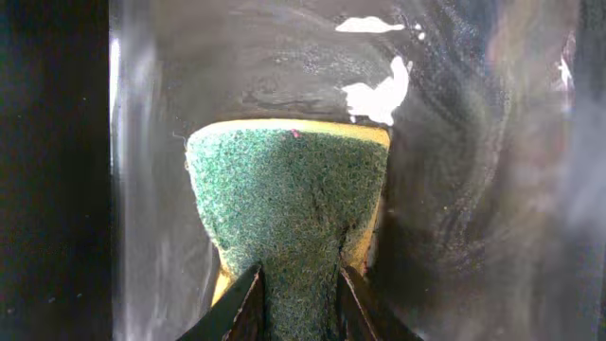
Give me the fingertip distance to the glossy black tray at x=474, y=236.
approx. 6.1 centimetres
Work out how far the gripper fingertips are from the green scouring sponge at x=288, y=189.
approx. 2.9 centimetres
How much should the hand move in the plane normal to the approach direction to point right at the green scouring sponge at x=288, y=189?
left: 0.4 centimetres / up: 2.6 centimetres
